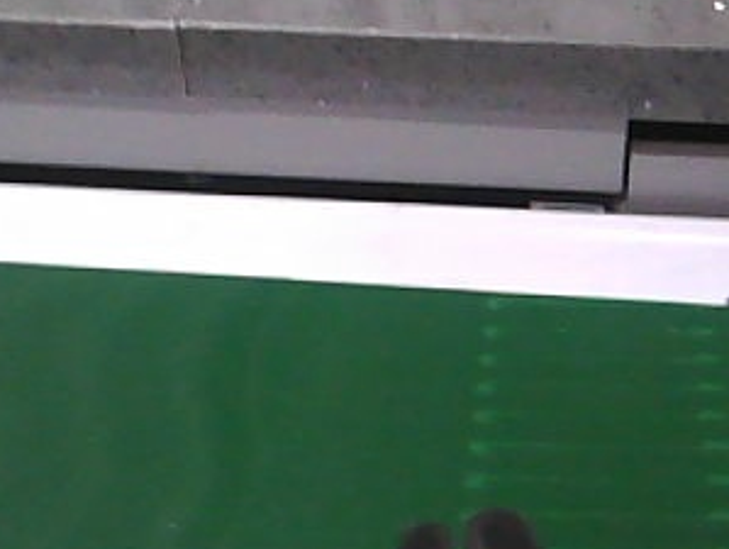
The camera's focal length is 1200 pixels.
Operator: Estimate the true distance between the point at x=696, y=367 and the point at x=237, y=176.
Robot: 12.5 in
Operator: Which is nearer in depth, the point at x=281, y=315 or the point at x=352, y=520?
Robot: the point at x=352, y=520
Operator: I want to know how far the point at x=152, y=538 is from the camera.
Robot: 13.5 in
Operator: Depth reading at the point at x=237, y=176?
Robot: 25.3 in
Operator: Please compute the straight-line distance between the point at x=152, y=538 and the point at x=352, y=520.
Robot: 2.2 in
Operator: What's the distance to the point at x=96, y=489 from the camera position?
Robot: 14.2 in
